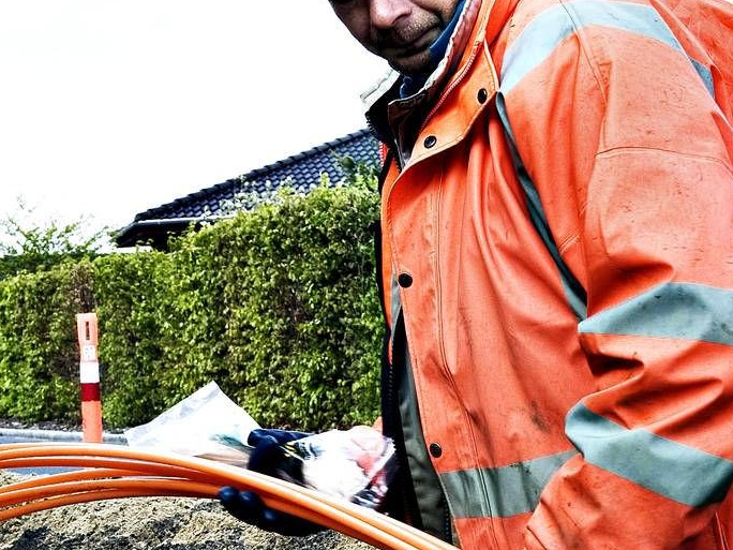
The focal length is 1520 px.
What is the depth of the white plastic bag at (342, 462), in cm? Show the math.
Opposite edges: (289, 444), (394, 444)
Real span: about 17.4 cm
Span in pixels = 394 - 289 = 105 px
Distance = focal length * real span / span in pixels = 1520 * 17.4 / 105 = 251.9 cm
